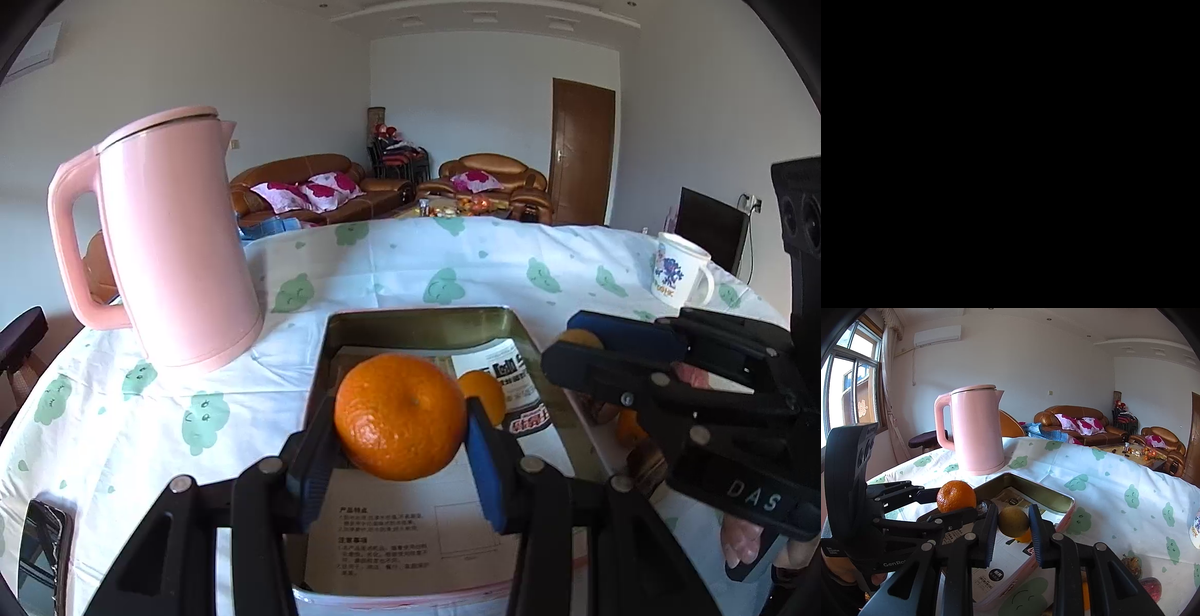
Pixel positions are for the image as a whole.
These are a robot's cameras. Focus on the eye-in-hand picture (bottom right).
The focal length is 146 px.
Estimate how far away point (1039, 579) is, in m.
0.14
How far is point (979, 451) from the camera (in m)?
0.36
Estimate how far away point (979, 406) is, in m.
0.31
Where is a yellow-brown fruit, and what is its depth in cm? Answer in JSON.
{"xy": [1013, 521], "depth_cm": 10.7}
